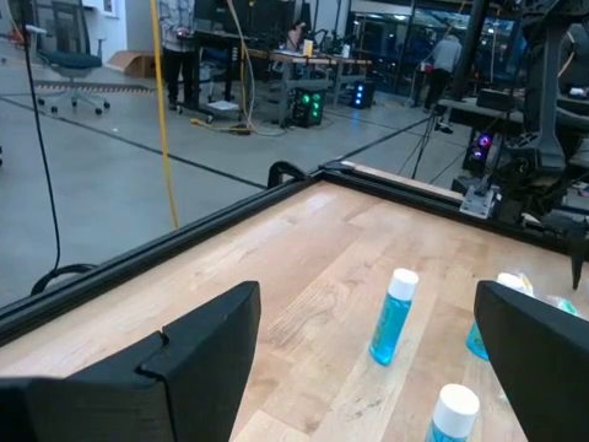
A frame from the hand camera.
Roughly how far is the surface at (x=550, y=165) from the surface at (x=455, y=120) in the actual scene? 757 millimeters
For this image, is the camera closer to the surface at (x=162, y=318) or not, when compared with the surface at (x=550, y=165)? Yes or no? Yes
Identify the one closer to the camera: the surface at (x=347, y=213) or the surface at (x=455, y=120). The surface at (x=347, y=213)
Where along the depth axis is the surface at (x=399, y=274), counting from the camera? 342 millimeters
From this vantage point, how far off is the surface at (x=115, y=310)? 397 millimeters
